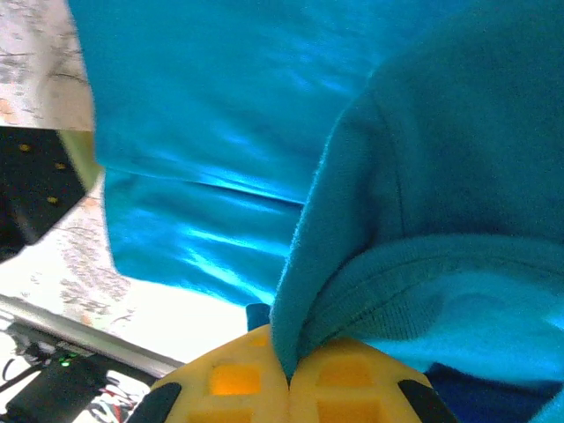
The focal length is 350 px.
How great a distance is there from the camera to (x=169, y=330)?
284mm

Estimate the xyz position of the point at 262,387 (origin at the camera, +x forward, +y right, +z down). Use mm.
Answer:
(65, -4, 33)

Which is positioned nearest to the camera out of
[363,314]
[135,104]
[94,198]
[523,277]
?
[363,314]

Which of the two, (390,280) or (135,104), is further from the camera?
(135,104)

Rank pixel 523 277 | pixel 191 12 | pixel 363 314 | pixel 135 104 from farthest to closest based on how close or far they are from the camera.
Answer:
1. pixel 135 104
2. pixel 191 12
3. pixel 523 277
4. pixel 363 314

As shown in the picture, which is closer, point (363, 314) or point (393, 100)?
point (363, 314)

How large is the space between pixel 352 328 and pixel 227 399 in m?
0.039

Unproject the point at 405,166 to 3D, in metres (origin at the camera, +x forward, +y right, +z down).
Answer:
(0.115, 0.041, -0.015)

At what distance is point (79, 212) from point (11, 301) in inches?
8.22

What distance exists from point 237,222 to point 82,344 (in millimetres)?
283

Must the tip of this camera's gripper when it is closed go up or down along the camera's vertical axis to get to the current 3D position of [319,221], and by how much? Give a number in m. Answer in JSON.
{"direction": "up", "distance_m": 0.033}

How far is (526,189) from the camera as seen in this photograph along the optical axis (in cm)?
11.5

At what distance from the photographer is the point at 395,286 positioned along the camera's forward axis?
9.2 cm

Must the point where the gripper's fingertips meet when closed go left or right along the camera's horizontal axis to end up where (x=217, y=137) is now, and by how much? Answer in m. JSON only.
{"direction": "left", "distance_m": 0.035}

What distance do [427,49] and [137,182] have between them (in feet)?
0.530

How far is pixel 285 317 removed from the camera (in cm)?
7.7

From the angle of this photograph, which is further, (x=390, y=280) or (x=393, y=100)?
(x=393, y=100)

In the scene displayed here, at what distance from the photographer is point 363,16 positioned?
0.126m

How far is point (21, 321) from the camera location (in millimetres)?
383

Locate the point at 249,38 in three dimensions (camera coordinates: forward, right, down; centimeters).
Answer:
(14.3, -1.5, -7.2)

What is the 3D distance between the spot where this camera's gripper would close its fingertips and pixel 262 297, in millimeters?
120

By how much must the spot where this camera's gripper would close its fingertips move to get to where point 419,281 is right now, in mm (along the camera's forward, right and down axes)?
(2, 36, -16)

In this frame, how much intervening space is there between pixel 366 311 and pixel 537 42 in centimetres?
10.1

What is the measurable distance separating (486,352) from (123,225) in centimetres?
20.4

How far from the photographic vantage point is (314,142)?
0.509 feet

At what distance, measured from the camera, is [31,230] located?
163mm

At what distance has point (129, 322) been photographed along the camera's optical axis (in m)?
0.300
